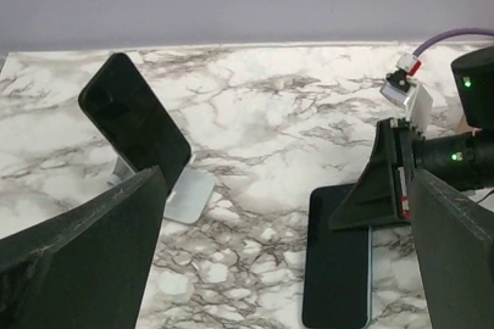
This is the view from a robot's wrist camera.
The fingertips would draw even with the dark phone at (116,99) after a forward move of 215 mm.
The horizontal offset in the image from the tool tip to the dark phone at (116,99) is 166 mm left.
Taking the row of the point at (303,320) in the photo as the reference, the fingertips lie above it.
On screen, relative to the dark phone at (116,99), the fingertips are lower.
